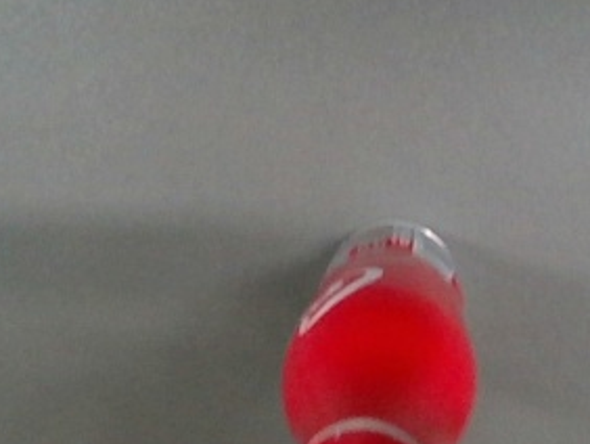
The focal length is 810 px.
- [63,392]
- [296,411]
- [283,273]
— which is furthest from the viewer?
[63,392]

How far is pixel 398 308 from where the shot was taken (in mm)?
200

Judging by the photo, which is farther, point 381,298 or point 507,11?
point 507,11

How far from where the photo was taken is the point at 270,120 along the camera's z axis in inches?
12.16

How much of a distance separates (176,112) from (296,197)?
0.181ft

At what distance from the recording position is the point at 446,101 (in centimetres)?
29.8

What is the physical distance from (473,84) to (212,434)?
0.174 meters

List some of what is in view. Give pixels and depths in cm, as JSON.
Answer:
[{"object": "coke bottle", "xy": [377, 398], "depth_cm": 17.1}]

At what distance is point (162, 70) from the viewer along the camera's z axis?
1.024 feet

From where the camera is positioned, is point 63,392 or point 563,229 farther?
point 63,392

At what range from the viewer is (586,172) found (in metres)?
0.295

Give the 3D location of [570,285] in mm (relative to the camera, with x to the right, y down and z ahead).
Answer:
(107, 25, 302)

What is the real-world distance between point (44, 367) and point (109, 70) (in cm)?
12.3

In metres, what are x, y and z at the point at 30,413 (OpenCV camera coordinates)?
(-0.108, 0.079, 0.343)

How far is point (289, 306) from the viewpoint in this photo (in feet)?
1.049

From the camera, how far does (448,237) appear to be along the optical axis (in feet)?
1.004

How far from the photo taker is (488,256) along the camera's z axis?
0.305 meters

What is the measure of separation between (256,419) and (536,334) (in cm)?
11.8
